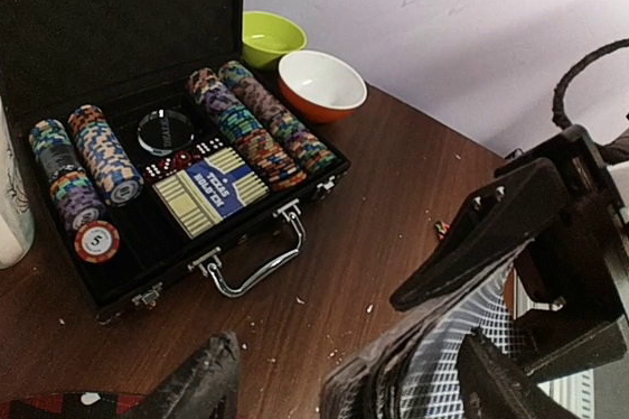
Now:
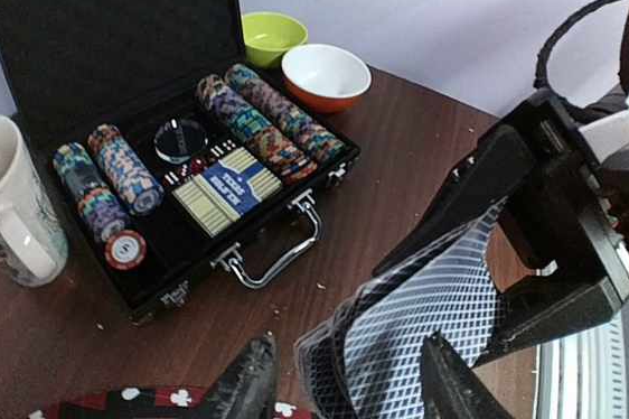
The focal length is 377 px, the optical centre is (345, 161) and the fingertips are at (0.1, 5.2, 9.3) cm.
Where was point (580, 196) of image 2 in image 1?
[606, 235]
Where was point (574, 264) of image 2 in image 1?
[589, 301]
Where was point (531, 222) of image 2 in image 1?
[545, 252]
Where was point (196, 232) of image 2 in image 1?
[174, 231]
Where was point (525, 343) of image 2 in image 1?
[542, 378]
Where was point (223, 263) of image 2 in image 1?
[201, 268]
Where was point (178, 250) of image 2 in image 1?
[154, 248]
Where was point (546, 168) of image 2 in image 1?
[578, 205]
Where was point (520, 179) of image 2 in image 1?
[555, 214]
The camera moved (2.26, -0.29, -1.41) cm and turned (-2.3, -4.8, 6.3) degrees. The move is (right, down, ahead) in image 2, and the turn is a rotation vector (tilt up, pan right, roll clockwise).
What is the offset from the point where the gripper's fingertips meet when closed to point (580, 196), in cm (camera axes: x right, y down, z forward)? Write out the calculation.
Same point in image 1: (606, 235)
Lens distortion: too large to triangulate
Estimated depth ≈ 12.8 cm
Right of the camera ≈ 9.2 cm
Down from the camera ≈ 1.4 cm
Offset = (right, down, depth) - fingertips = (9.2, 1.4, 12.8) - (0.1, 5.2, 9.3) = (9.1, -3.8, 3.5) cm
Would the fingertips close on that exact spot? no
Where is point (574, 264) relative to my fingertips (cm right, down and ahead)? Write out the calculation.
Same point in image 1: (589, 301)
Lens distortion: too large to triangulate
Estimated depth ≈ 13.9 cm
Right of the camera ≈ 9.9 cm
Down from the camera ≈ 4.5 cm
Offset = (right, down, depth) - fingertips = (9.9, 4.5, 13.9) - (0.1, 5.2, 9.3) = (9.8, -0.7, 4.6) cm
Would the fingertips close on that exact spot? no
